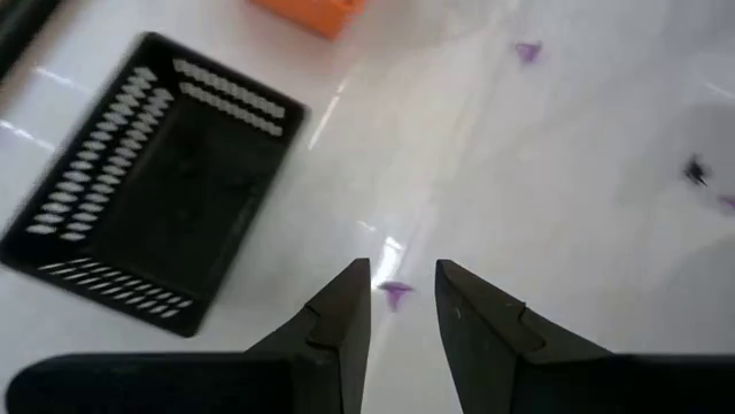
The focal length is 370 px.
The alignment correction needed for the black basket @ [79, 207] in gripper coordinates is 7.5 in left and 0.8 in down.
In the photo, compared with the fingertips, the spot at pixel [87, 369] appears lower.
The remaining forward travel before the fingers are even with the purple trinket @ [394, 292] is 5.9 in.
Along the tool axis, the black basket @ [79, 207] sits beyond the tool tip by 4.6 in.
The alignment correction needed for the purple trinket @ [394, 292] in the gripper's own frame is 0.3 in right and 4.0 in down.
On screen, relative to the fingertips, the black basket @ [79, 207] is higher.
